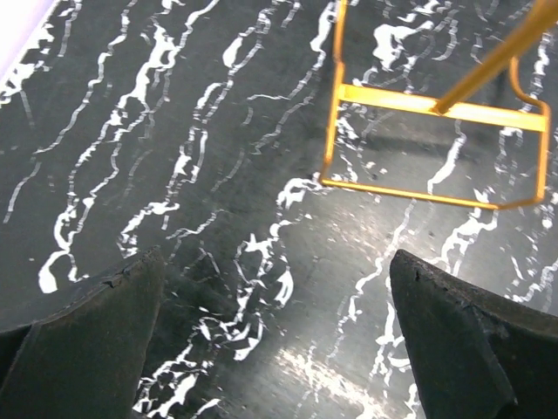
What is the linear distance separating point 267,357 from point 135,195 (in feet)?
0.535

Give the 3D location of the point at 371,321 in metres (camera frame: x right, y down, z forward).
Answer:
(0.072, 0.087, 0.291)

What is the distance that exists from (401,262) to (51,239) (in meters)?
0.275

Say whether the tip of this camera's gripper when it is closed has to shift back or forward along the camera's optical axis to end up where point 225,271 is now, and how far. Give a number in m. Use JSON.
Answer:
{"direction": "forward", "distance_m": 0.145}

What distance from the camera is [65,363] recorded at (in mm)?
83

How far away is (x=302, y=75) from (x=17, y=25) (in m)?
0.236

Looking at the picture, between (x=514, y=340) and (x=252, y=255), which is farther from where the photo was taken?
(x=252, y=255)

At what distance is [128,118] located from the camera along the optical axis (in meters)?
0.305

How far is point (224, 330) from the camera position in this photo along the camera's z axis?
28.9 cm

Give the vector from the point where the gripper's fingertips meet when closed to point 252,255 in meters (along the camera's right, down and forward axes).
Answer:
(-0.019, 0.017, 0.146)

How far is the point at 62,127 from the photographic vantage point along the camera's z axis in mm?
304

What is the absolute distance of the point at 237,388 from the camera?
0.937ft

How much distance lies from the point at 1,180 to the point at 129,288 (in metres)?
0.258

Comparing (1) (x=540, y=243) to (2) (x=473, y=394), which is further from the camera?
(1) (x=540, y=243)

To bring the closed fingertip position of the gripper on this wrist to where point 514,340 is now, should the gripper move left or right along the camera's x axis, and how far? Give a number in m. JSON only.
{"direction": "right", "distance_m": 0.045}

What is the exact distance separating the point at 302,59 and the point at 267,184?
0.108 meters

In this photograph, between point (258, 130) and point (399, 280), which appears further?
point (258, 130)

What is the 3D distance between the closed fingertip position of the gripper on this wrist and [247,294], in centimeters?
15.2

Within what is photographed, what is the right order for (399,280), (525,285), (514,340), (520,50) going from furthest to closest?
(525,285) > (520,50) > (399,280) > (514,340)

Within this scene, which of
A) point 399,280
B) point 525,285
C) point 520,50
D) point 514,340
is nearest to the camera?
point 514,340

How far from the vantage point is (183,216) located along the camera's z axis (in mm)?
298

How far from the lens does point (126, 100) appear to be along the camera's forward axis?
30.6 centimetres

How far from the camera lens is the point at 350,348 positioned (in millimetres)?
289

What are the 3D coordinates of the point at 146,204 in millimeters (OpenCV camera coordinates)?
(-105, -4, 298)

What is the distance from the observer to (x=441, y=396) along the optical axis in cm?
10.0

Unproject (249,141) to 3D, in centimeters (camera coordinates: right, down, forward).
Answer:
(-2.3, -5.4, 30.4)

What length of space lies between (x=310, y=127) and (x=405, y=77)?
90mm
